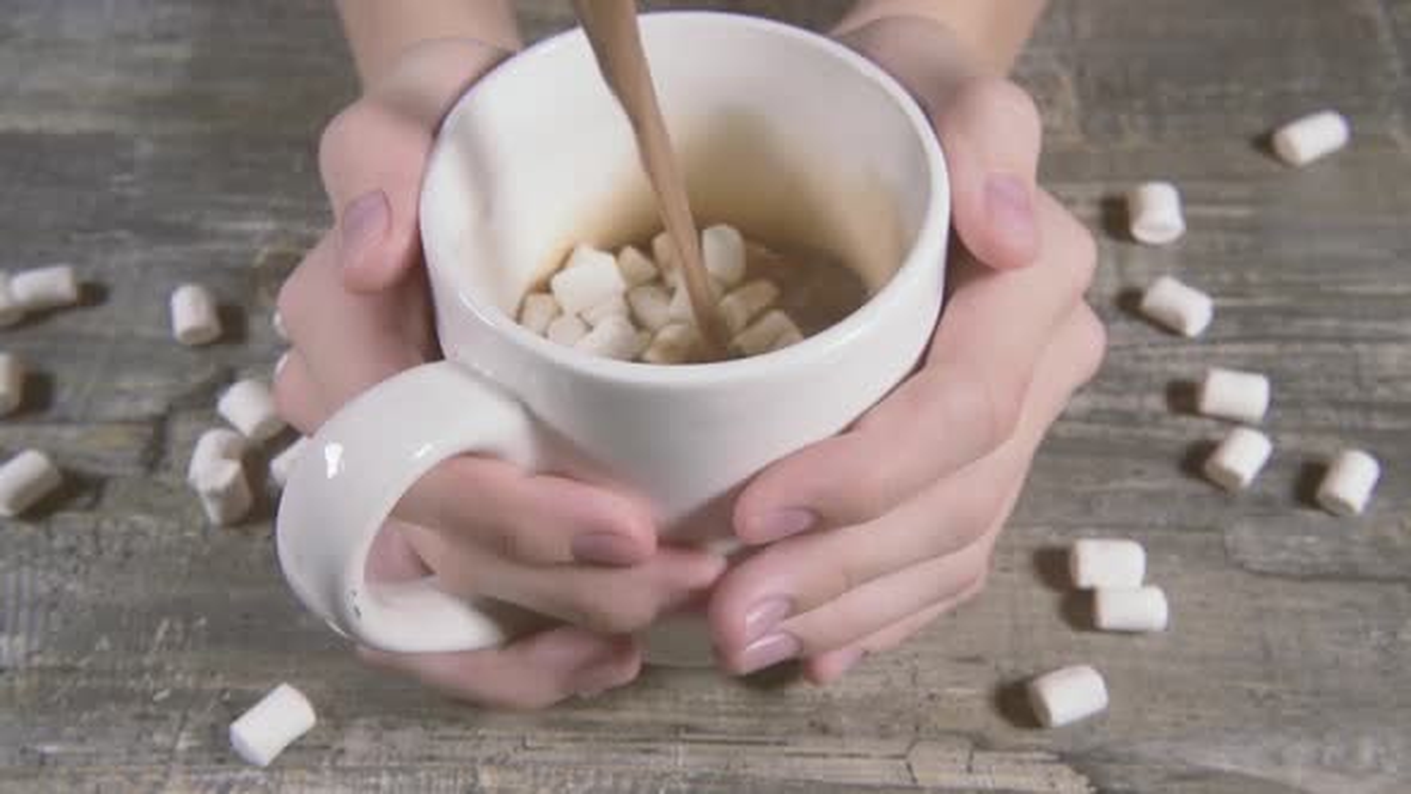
Between the surface at 281,202 and the marshmallow at 271,725, the more distant from the lens is the surface at 281,202.
Of the surface at 1161,135 and the surface at 960,405, the more distant from the viewpoint is the surface at 1161,135.
From the viewpoint of this photo, the surface at 46,522 is 18.4 inches away.
The straight-line distance between the surface at 960,405 and the marshmallow at 271,725 is 5.7 inches.
